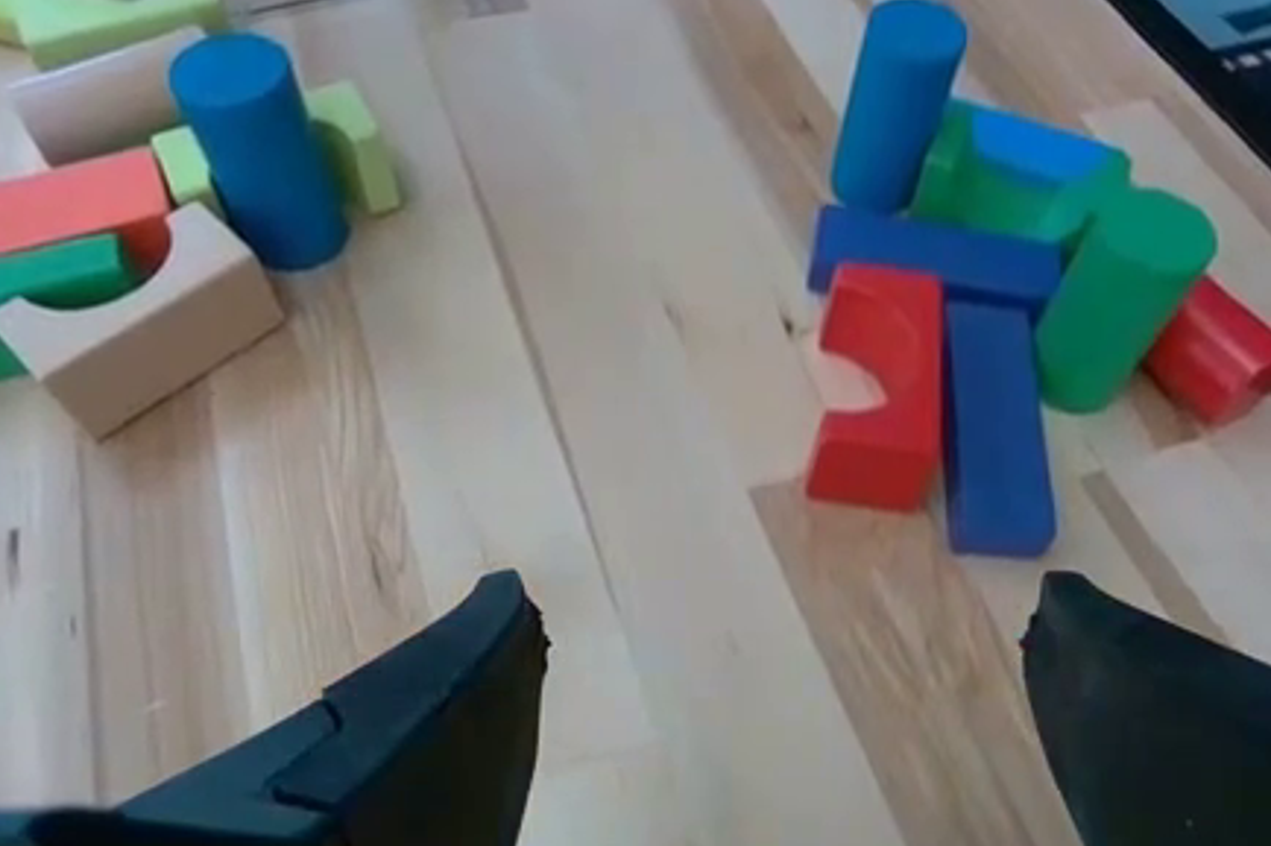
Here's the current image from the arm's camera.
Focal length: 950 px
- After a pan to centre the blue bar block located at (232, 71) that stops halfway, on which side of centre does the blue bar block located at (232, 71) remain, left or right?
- left
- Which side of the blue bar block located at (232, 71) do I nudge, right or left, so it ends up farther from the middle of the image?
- right
